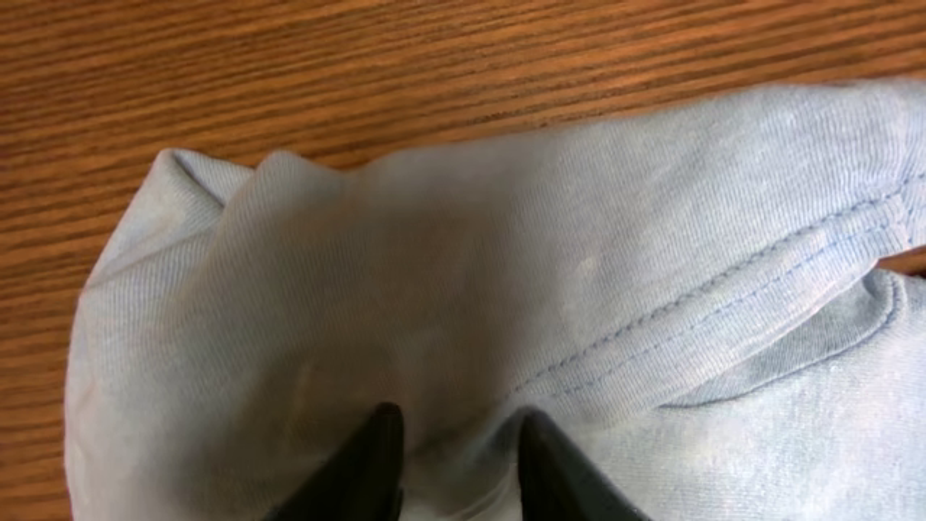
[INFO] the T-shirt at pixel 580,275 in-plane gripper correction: 2 cm right, 3 cm up.
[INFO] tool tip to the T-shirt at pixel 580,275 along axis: 1 cm.
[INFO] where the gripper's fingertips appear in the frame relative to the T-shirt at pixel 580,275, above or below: Below.
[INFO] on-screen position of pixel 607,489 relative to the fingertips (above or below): Below.
